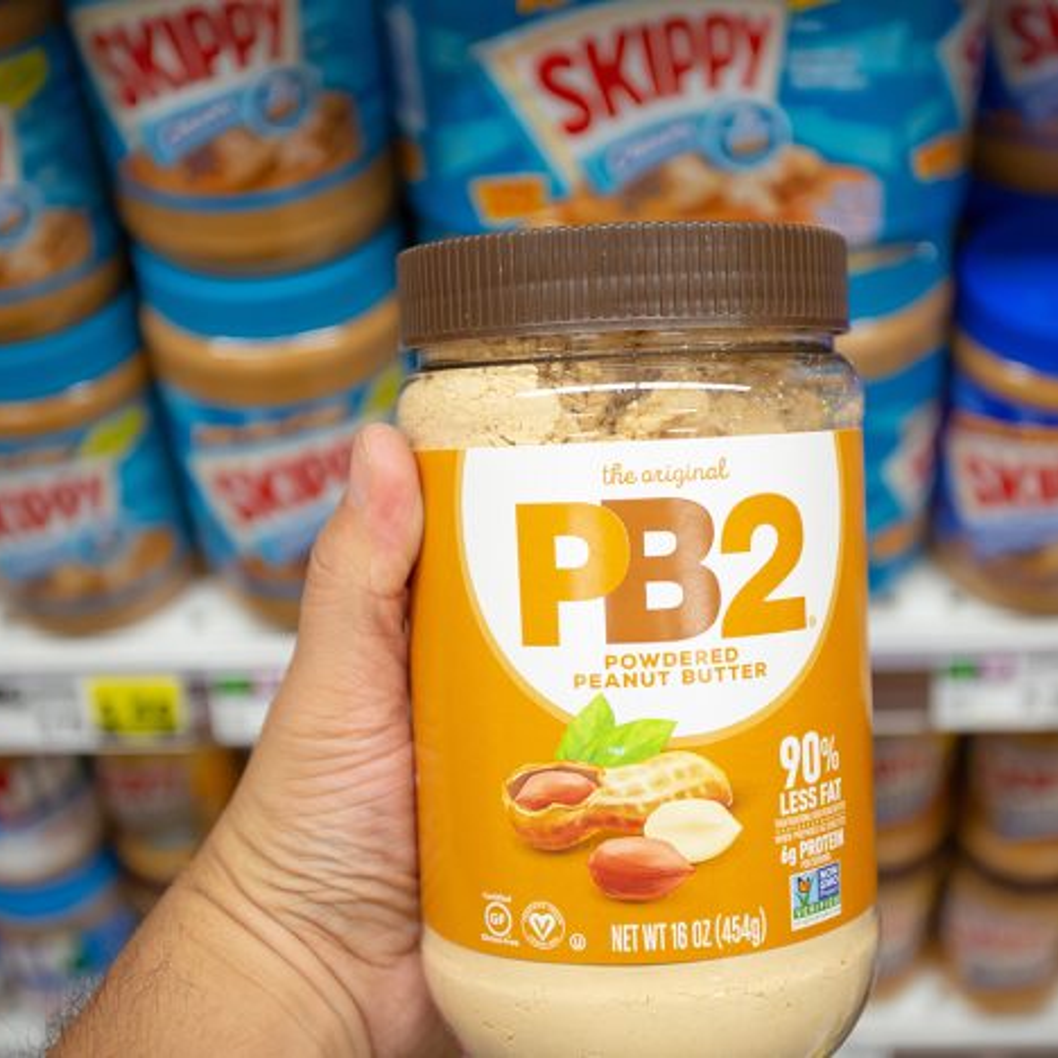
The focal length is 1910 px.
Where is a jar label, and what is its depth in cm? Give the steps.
Location: (640, 699)
Edges: (622, 961), (663, 441)
Apparent size = √((663 - 622)² + (961 - 441)²) = 522 px
Physical size ≈ 11.1 cm
Distance = focal length · physical size / apparent size = 1910 · 11.1 / 522 = 40.6 cm
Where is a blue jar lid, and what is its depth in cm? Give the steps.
Location: (272, 292)
Edges: (148, 304), (396, 281)
Apparent size = √((396 - 148)² + (304 - 281)²) = 249 px
Physical size ≈ 7.2 cm
Distance = focal length · physical size / apparent size = 1910 · 7.2 / 249 = 55.2 cm
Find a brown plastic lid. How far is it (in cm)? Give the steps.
Location: (625, 281)
Edges: (399, 290), (842, 272)
Apparent size = √((842 - 399)² + (290 - 272)²) = 443 px
Physical size ≈ 9.5 cm
Distance = focal length · physical size / apparent size = 1910 · 9.5 / 443 = 41.0 cm
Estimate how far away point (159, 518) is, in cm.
60.8
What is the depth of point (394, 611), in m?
0.471
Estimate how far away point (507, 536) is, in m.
0.407
